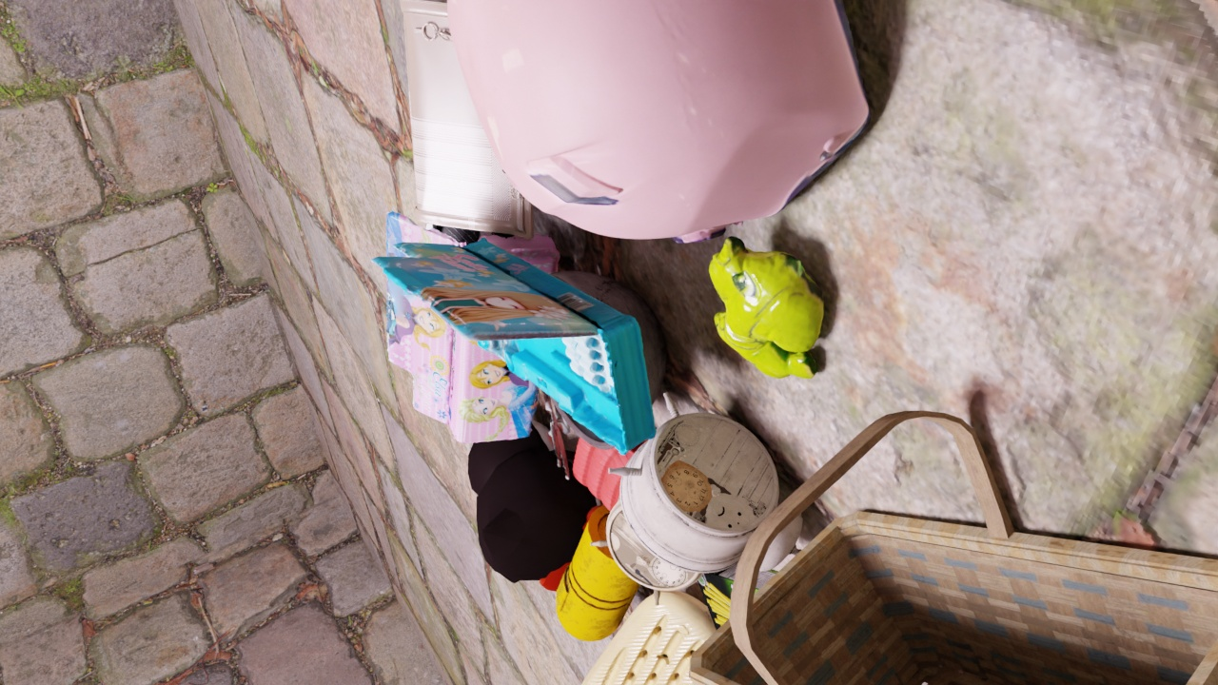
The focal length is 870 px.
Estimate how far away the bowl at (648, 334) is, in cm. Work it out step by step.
Endpoints: (561, 270), (661, 395)
Physical span ≈ 12.5 cm
Span in pixels = √((661 - 561)² + (395 - 270)²) = 160 px
Distance from the camera = focal length · physical span / span in pixels = 870 · 12.5 / 160 = 68.0 cm
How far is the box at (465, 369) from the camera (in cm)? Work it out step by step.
Endpoints: (496, 236), (495, 441)
Physical span ≈ 18.9 cm
Span in pixels = √((496 - 495)² + (441 - 236)²) = 205 px
Distance from the camera = focal length · physical span / span in pixels = 870 · 18.9 / 205 = 80.2 cm
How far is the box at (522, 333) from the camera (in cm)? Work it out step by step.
Endpoints: (396, 244), (651, 437)
Physical span ≈ 22.3 cm
Span in pixels = √((651 - 396)² + (437 - 244)²) = 320 px
Distance from the camera = focal length · physical span / span in pixels = 870 · 22.3 / 320 = 60.6 cm
